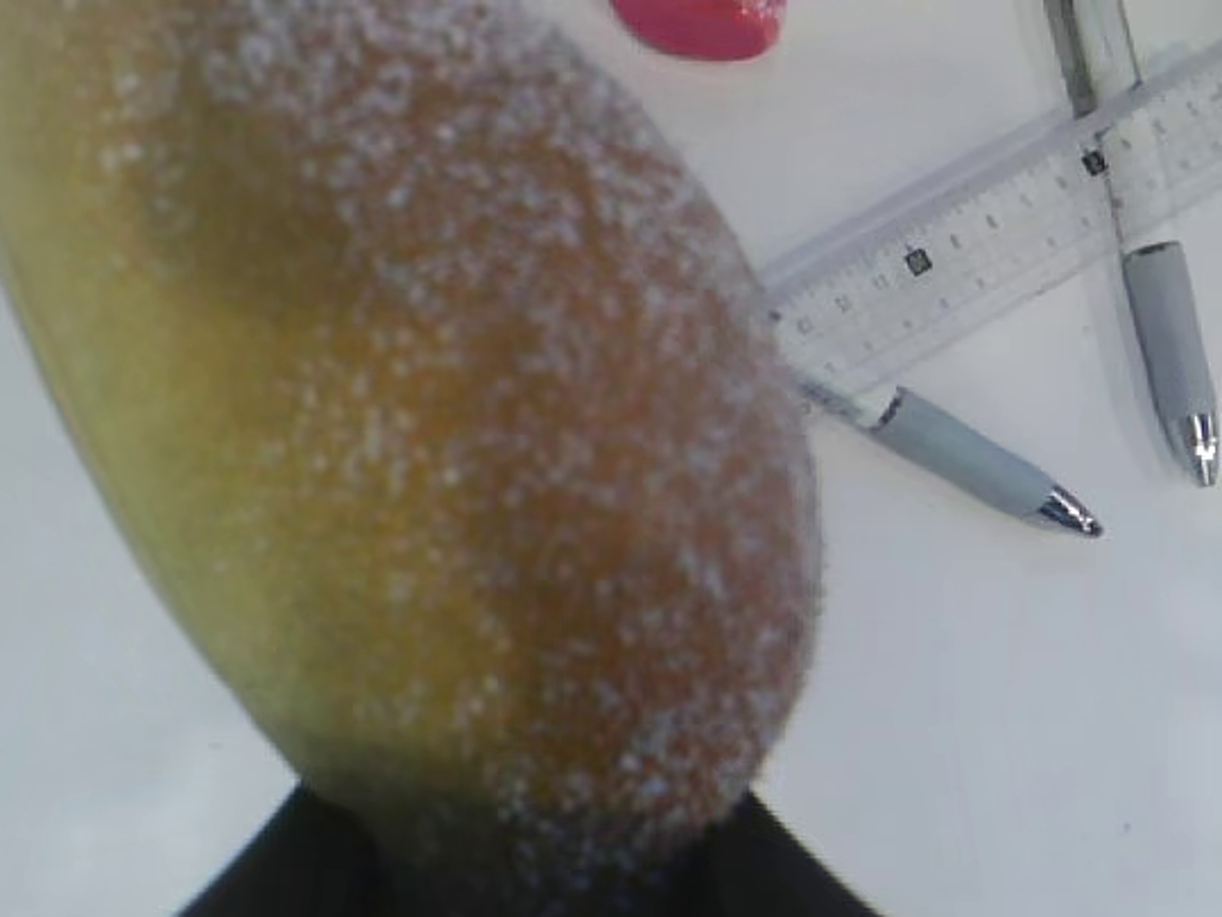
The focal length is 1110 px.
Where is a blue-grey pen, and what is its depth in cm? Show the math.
Location: (897, 417)
Edge pixels: (857, 394), (1096, 537)
Size in the image = √((1096 - 857)² + (537 - 394)²) = 279 px
Real size ≈ 6.3 cm
Distance from the camera = focal length × real size / size in the image = 1110 × 6.3 / 279 = 25.1 cm
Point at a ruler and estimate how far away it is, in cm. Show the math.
Location: (999, 227)
Edge pixels: (976, 152), (1051, 287)
Size in the image = √((1051 - 976)² + (287 - 152)²) = 154 px
Real size ≈ 3.6 cm
Distance from the camera = focal length × real size / size in the image = 1110 × 3.6 / 154 = 25.9 cm
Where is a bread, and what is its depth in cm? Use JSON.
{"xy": [394, 322], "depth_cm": 7.3}
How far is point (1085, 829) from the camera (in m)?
0.244
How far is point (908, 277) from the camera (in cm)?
24.7
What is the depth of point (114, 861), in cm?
21.6
